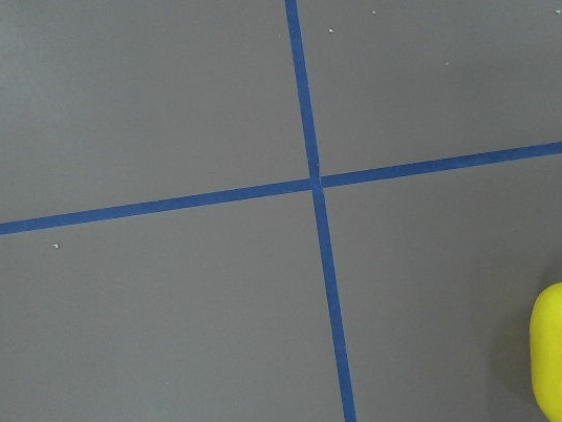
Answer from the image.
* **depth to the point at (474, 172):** 41.6 centimetres
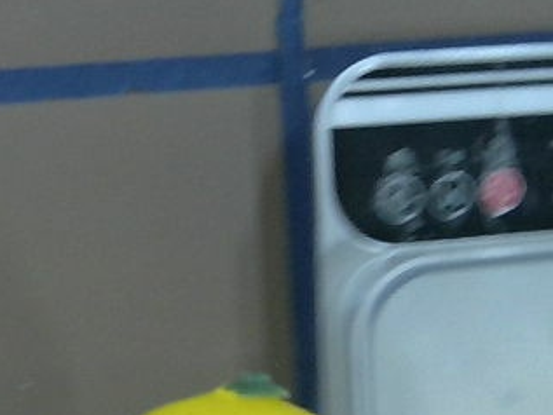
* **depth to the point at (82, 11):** 24.6 centimetres
